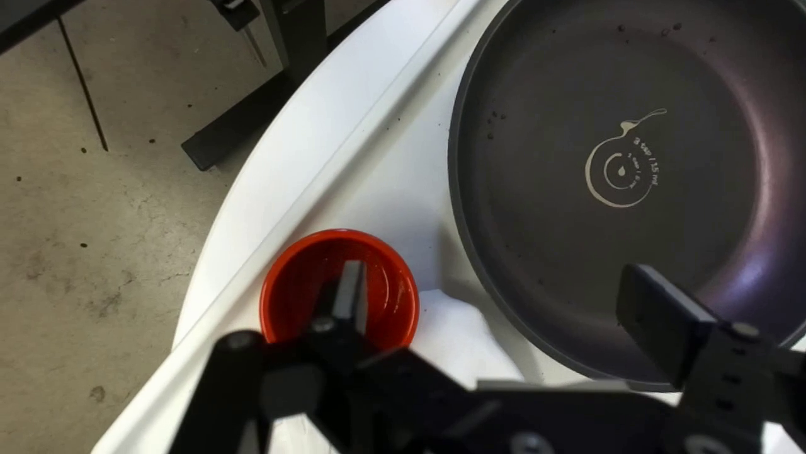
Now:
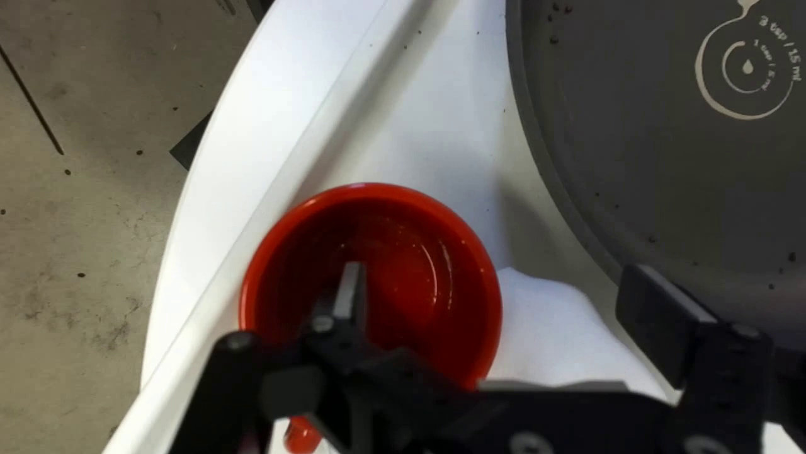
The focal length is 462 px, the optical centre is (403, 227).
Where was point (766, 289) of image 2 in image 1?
[615, 325]
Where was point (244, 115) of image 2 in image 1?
[270, 161]
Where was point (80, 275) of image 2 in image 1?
[83, 245]
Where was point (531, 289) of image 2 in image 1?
[449, 306]
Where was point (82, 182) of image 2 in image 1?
[96, 161]
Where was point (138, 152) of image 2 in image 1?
[151, 141]
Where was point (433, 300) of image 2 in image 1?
[384, 305]
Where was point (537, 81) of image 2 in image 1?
[474, 164]
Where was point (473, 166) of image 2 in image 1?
[424, 216]
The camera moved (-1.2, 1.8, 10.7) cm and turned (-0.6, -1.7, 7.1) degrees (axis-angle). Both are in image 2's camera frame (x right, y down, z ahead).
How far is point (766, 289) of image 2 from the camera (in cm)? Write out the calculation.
In image 1: (615, 325)
Lens distortion: small
With the camera's turn undone = (615, 325) rotated by (0.6, 1.7, -7.1) degrees = (642, 293)
Shift in x = 642 - 766 = -124 px
Pixels from centre = 642 - 403 = 239 px
Depth = (focal length * move right - pixels from centre * move ahead) / shift = (462 * (-1.2) - 239 * 10.7) / (-124) = (-554.4 - 2557.3) / (-124) = -3111.7 / (-124) = 25.1 cm
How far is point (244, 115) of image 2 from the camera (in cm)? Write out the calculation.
In image 1: (270, 161)
Lens distortion: small
With the camera's turn undone = (270, 161) rotated by (0.6, 1.7, -7.1) degrees = (277, 173)
Shift in y = 173 - 115 = 58 px
Pixels from centre = 173 - 227 = -54 px
Depth = (focal length * move down - pixels from centre * move ahead) / shift = (462 * 1.8 - (-54) * 10.7) / 58 = (831.6 - (-577.8)) / 58 = 1409.4 / 58 = 24.3 cm
